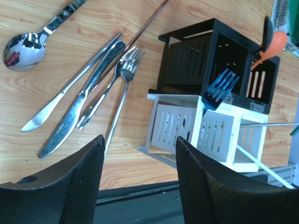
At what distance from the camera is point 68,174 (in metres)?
0.079

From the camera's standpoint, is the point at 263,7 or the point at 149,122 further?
the point at 263,7

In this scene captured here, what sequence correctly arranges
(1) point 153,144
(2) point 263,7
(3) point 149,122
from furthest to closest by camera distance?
(2) point 263,7
(3) point 149,122
(1) point 153,144

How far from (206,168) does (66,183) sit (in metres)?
0.057

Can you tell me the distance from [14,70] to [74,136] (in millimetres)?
127

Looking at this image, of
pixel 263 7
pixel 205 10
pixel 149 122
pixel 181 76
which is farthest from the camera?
pixel 263 7

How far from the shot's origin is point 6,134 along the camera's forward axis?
0.275 meters

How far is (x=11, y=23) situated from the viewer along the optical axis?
266 mm

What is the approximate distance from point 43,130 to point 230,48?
1.043 ft

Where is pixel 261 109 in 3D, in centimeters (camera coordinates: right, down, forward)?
(19.7, -0.4, 37.7)

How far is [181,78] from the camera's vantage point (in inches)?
13.36

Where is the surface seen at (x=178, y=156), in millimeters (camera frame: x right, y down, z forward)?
(18, 29, 136)

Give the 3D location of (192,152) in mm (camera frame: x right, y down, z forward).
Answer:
(23, 21, 110)

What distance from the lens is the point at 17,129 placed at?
0.925 feet

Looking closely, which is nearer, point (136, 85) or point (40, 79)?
point (40, 79)

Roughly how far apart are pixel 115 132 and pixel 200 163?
0.935 ft

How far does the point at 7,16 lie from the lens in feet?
0.860

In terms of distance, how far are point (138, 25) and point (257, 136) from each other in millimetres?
295

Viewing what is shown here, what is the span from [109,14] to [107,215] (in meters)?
0.349

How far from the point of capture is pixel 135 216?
16.10 inches

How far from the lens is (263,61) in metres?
0.389

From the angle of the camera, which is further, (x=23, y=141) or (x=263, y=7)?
(x=263, y=7)

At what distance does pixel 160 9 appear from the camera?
390 millimetres
